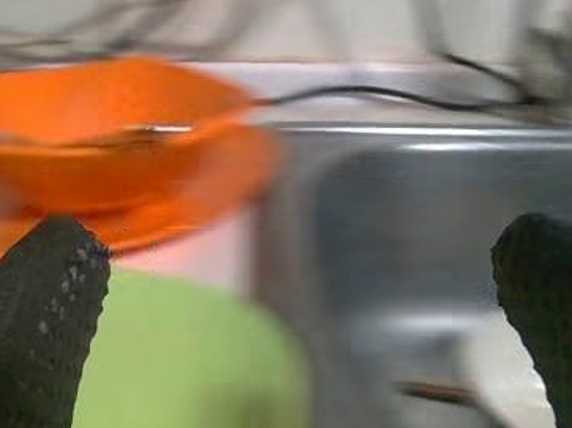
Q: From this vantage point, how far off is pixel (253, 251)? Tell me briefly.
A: The photo places pixel (253, 251) at a depth of 33 centimeters.
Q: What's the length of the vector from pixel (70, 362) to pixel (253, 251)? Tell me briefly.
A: The distance from pixel (70, 362) to pixel (253, 251) is 25 centimeters.
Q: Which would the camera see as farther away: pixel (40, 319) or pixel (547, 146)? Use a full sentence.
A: Between pixel (547, 146) and pixel (40, 319), the one that lies farther from the camera is pixel (547, 146).
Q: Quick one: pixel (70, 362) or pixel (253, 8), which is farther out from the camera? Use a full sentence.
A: Comparing pixel (253, 8) with pixel (70, 362), the object at greater depth is pixel (253, 8).
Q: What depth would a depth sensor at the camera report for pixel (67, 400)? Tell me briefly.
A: Measured from the camera, pixel (67, 400) is 8 centimeters away.
